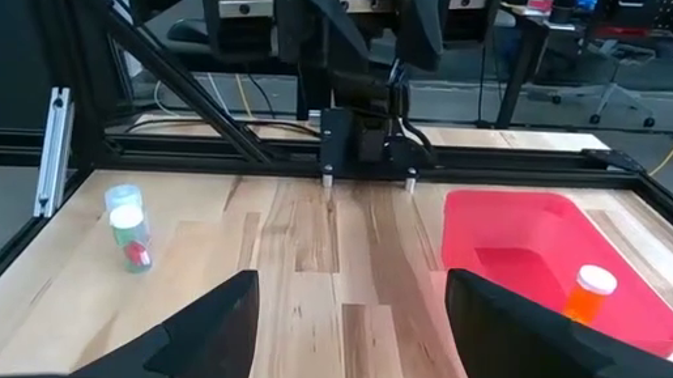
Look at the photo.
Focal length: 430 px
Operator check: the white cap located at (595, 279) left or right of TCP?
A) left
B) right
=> B
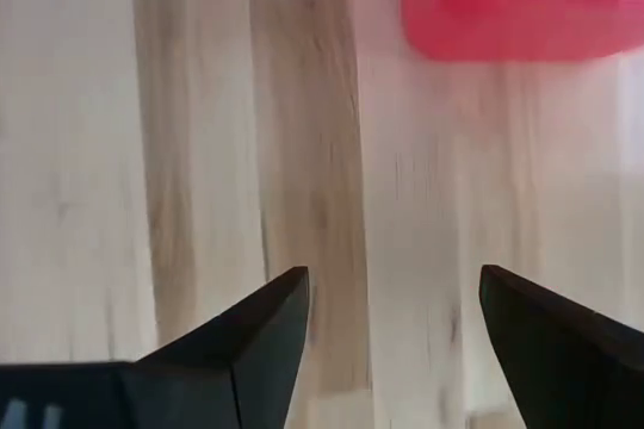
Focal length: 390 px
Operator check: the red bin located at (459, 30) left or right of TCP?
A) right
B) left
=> A
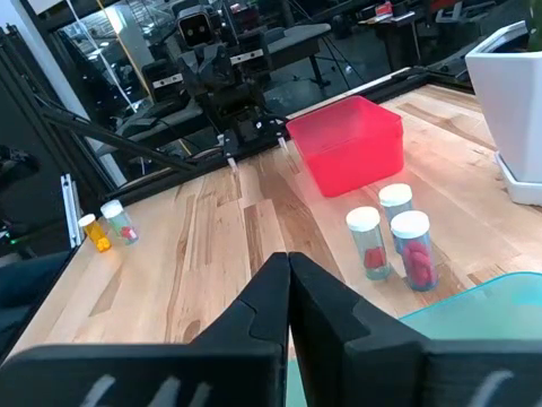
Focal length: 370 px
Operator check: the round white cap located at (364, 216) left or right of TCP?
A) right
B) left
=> A
